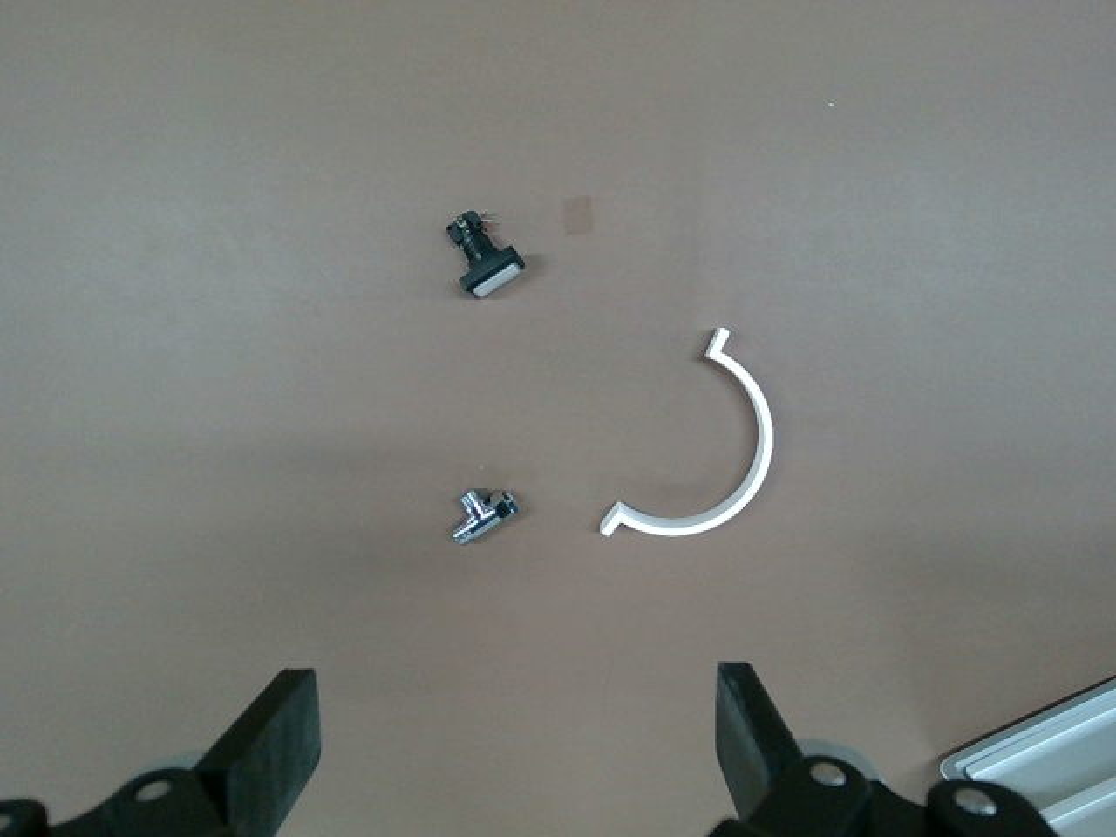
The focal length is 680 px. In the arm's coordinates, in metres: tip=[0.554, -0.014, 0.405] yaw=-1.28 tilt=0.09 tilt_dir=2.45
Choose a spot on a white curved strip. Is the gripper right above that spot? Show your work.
White curved strip: at (621, 515)
Going straight down, the gripper lands at: (587, 432)
Gap right in the image ~ 0.028 m
Gap up in the image ~ -0.068 m
Image right, in the arm's axes = (cos(yaw), sin(yaw)) = (cos(-1.28), sin(-1.28)) = (0.287, -0.958)
Image up, in the arm's axes = (-sin(yaw), cos(yaw)) = (0.958, 0.287)
Move = gap right * image right + gap up * image up = 0.028 * (0.287, -0.958) + (-0.068) * (0.958, 0.287) = (-0.057, -0.046) m
New position = tip + move = (0.554, -0.014) + (-0.057, -0.046) = (0.497, -0.060) m
Length of the move = sqrt((-0.057)**2 + (-0.046)**2) = 0.073 m
Lined up (within 0.02 m)? 0.073 >= 0.02, so no
